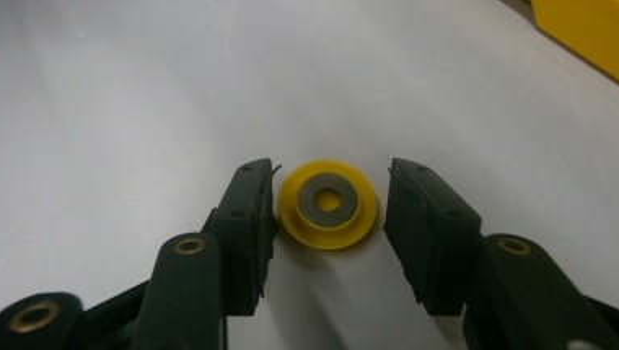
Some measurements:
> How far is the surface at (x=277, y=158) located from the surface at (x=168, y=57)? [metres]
0.066
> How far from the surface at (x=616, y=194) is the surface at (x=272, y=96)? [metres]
0.119
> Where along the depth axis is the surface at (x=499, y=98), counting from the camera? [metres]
0.134
